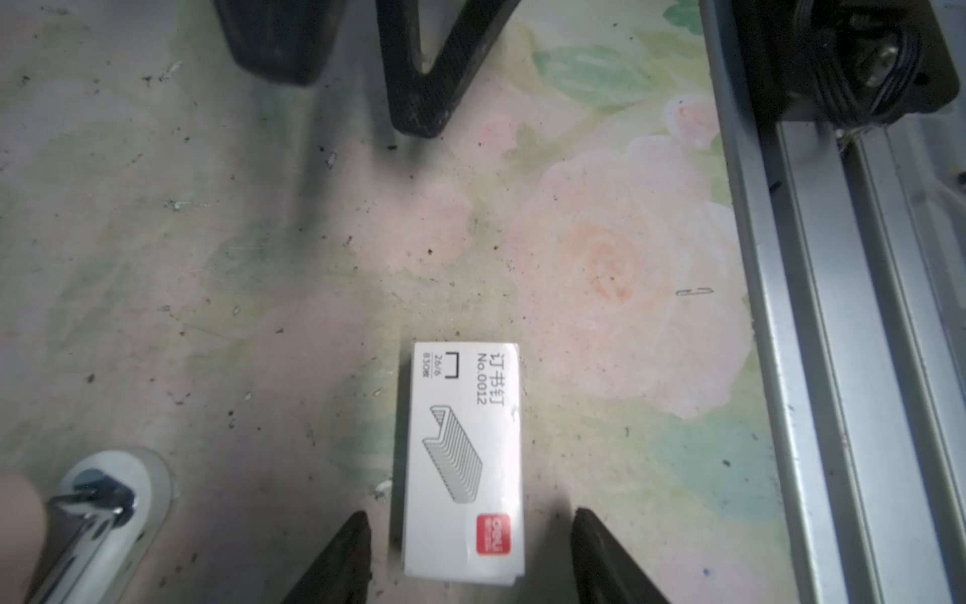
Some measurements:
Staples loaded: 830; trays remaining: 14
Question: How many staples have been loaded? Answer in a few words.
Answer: 830 staples

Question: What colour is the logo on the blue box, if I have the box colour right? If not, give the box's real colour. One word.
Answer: White

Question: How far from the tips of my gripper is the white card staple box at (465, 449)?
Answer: 2.2 cm

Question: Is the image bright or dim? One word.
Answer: Dim

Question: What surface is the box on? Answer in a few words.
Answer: A faded floral-patterned surface

